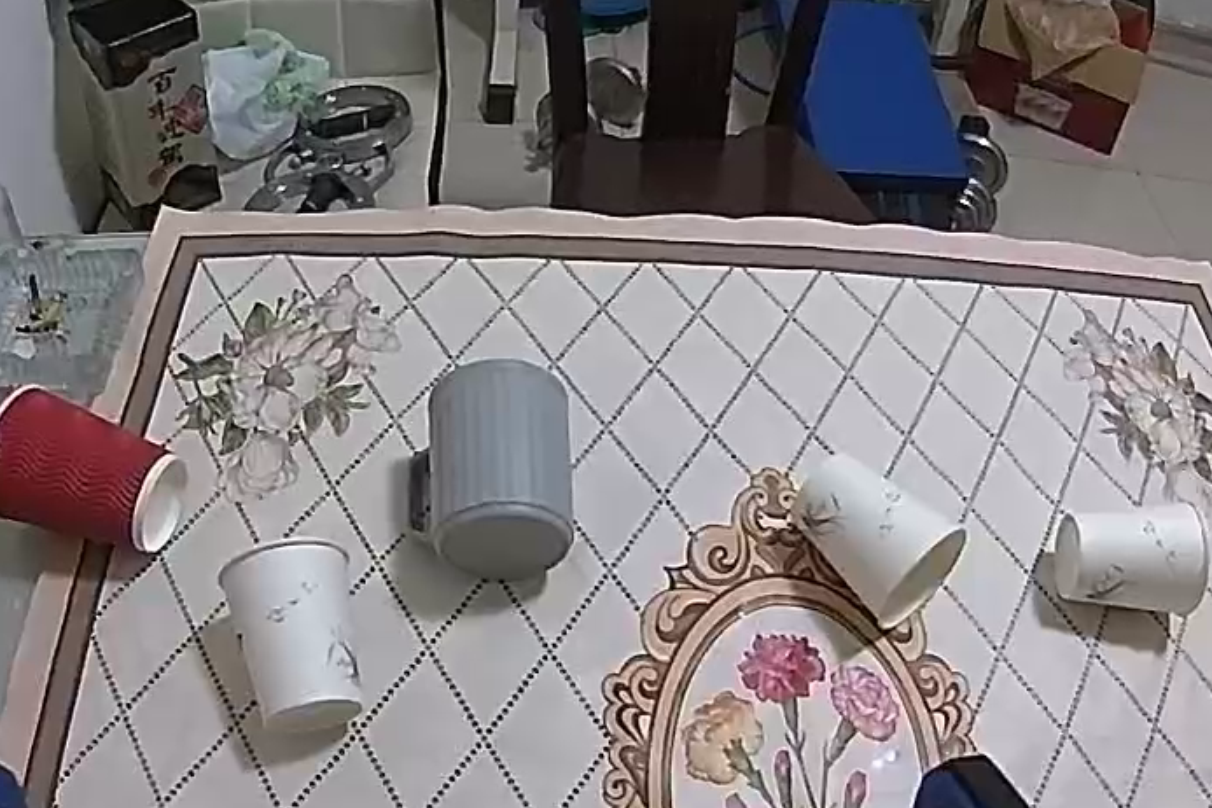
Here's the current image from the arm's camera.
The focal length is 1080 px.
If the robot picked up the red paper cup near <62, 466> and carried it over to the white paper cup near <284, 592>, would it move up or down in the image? down
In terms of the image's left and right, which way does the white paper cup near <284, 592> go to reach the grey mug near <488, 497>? right
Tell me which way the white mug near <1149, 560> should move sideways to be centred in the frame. left
